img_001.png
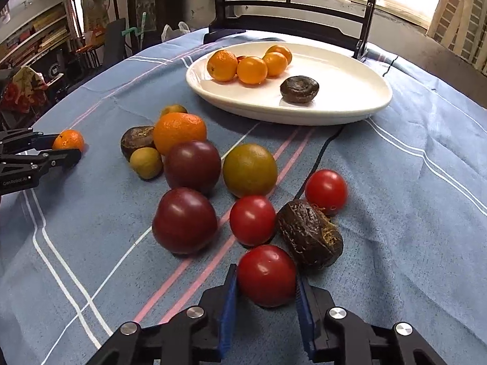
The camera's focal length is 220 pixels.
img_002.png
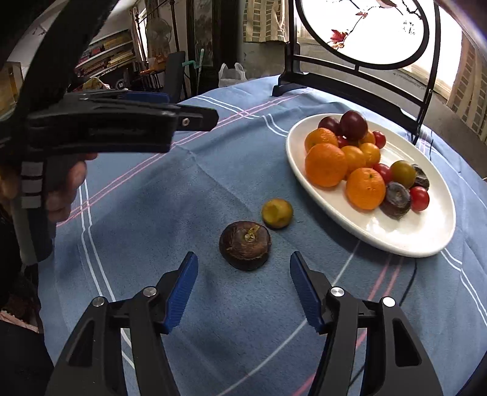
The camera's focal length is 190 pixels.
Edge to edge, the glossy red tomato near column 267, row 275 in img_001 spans 0.029 metres.
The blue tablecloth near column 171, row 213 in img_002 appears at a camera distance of 0.186 metres.
